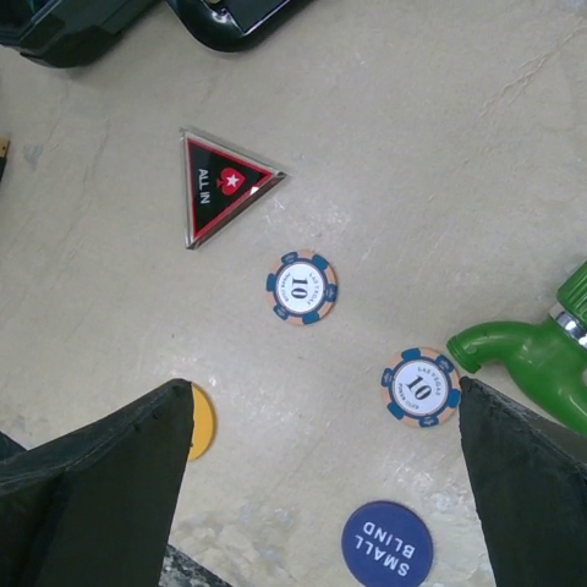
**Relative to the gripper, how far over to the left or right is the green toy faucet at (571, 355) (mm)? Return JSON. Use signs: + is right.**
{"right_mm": 106}

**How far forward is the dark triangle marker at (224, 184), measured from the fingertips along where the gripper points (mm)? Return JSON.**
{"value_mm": 169}

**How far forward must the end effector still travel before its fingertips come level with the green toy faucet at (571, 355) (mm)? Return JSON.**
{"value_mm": 56}

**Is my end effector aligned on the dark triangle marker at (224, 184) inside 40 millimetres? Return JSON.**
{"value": false}

